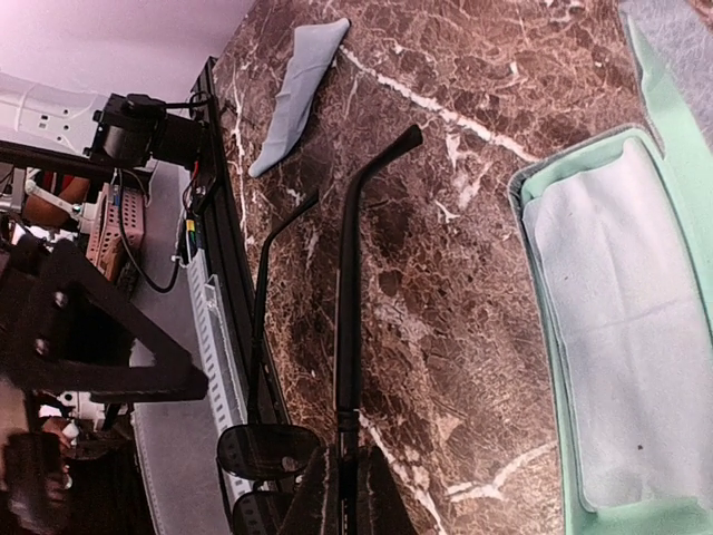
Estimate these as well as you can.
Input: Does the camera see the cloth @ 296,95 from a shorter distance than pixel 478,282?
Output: No.
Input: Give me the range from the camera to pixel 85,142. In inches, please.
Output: 14 in.
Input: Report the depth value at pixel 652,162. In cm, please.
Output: 11 cm.
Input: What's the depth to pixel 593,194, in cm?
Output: 13 cm.
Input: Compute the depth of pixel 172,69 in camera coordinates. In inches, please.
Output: 22 in.
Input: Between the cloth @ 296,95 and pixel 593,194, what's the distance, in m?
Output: 0.24 m.
